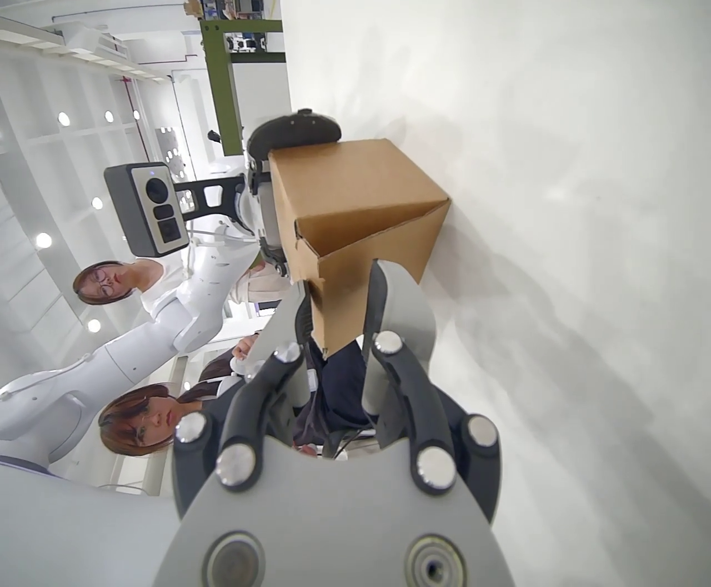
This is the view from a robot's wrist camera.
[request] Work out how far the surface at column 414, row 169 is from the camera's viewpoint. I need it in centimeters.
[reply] 14.9 centimeters.
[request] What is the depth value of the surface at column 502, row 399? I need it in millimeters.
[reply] 125 millimeters.
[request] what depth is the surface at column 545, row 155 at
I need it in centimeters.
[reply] 8.3 centimeters.
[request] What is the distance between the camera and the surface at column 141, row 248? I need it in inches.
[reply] 7.6 inches.
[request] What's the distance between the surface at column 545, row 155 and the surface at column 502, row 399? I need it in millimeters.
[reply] 109 millimeters.
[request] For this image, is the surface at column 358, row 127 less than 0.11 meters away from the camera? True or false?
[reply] False.
